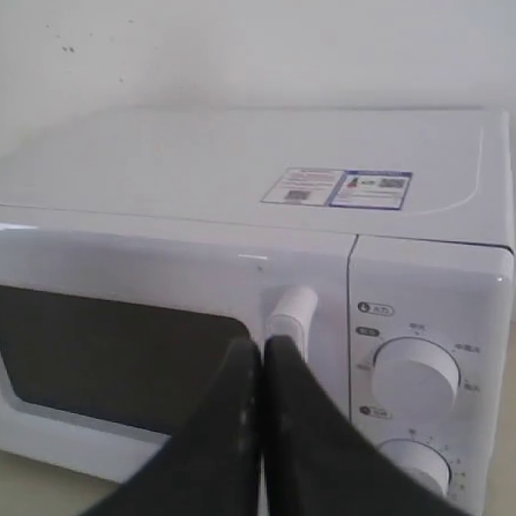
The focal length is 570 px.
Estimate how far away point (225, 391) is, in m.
0.09
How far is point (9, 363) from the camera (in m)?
0.46
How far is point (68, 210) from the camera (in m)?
0.39
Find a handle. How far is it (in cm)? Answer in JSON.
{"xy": [288, 312], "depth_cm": 29.9}
